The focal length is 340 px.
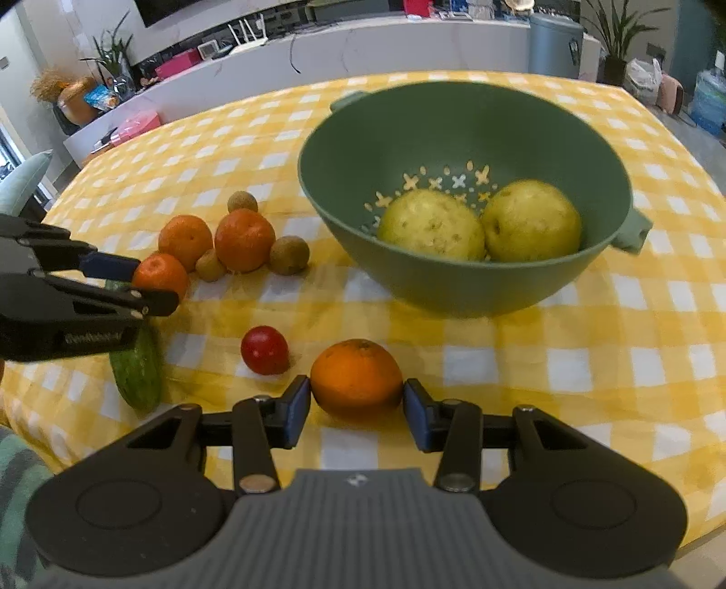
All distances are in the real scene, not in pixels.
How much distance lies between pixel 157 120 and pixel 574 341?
7.177 ft

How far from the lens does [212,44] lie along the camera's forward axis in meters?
1.376

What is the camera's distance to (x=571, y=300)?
0.193 metres

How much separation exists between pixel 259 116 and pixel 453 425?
1.596 ft

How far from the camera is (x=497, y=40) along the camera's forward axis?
1.121 m

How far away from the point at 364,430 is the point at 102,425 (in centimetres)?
20.2

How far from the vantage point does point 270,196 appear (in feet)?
0.990

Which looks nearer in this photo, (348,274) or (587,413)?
(587,413)

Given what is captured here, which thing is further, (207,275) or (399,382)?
(207,275)

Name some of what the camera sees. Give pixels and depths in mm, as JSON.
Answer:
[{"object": "yellow-and-white checked tablecloth", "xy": [590, 363], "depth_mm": 168}, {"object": "smoother round orange", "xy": [357, 376], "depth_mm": 136}, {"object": "matte green plastic colander", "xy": [463, 136], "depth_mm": 249}, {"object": "shiny red tomato", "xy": [264, 350], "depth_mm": 188}, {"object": "knobbly green cucumber", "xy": [139, 369], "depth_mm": 186}]

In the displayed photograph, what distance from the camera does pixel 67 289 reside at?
0.383 feet

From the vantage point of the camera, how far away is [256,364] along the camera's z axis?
0.189 meters

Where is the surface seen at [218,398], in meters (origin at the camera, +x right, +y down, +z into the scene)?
(-0.088, 0.058, 0.196)

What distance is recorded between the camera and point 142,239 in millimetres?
309

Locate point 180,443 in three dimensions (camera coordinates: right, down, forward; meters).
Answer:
(-0.041, 0.032, 0.066)

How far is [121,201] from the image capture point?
0.381m

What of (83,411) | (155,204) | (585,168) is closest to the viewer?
(585,168)

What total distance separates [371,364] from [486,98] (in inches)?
8.90
